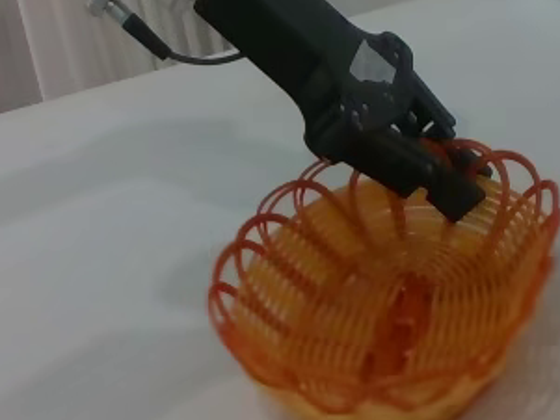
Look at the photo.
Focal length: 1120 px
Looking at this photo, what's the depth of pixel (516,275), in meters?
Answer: 0.420 m
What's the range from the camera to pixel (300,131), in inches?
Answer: 25.3 in
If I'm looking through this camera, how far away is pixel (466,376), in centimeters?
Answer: 36.6 cm
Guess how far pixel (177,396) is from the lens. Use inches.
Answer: 16.8 in
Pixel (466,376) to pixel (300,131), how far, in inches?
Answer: 11.8 in
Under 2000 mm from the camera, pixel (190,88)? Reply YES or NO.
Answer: YES
